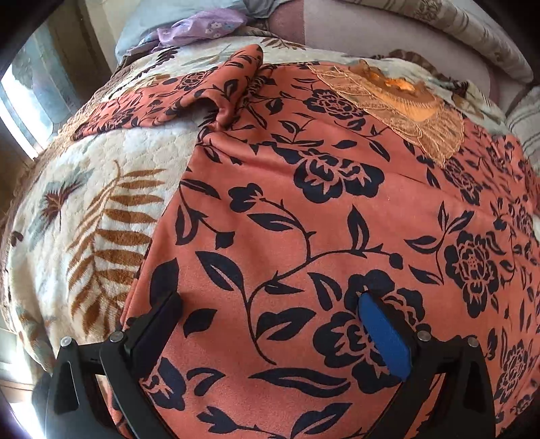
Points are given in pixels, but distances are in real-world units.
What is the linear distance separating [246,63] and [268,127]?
9.0 centimetres

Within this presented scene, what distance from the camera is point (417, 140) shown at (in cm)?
16.4

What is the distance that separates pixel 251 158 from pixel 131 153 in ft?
0.450

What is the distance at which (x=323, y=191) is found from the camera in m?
0.129

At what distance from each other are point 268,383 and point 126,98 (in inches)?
17.46

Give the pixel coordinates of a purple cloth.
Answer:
(199, 28)

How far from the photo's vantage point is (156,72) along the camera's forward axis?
1.000ft

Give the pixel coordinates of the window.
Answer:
(23, 87)

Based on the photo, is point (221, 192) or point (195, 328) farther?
point (221, 192)

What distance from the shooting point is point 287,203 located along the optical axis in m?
0.127

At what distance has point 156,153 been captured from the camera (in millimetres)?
166

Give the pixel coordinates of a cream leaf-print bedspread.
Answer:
(87, 208)

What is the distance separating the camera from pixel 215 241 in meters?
0.113

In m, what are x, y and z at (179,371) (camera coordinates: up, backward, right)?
(-0.072, -0.081, -0.046)

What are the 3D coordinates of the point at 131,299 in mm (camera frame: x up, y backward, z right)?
(-39, -95, -79)

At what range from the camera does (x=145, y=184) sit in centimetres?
14.6

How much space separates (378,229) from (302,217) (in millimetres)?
49

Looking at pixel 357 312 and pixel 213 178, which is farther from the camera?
pixel 213 178

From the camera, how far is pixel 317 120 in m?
0.172

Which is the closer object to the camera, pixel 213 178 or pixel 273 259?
pixel 273 259
